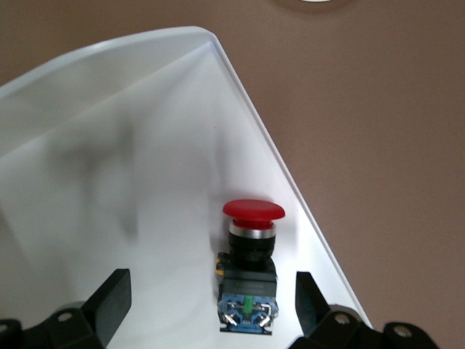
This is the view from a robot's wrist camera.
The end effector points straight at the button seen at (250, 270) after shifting 2.0 centimetres right and 0.3 centimetres up.
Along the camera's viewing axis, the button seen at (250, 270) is 16.8 centimetres out.
